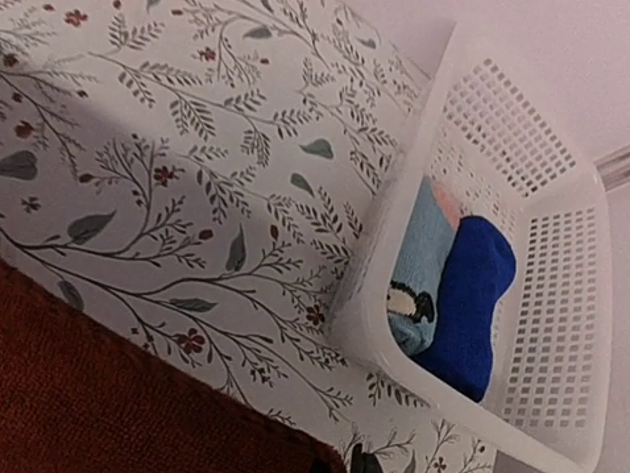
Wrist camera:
**For this image, is the surface at <161, 194> less than 10 cm away from the camera?**
nope

**Would the surface at <79, 12> be farther from the viewpoint than the surface at <232, 33>?**
nope

**At what distance from the camera does the surface at <481, 107> appear?**
42.7 cm

**The surface at <526, 165> — depth?**
45.5 cm

**Can you tell me which is farther away, the surface at <30, 203> or the surface at <601, 34>?**
the surface at <601, 34>

**What is the direct line distance between the surface at <30, 203> and the surface at <526, 165>?**
46.4 cm

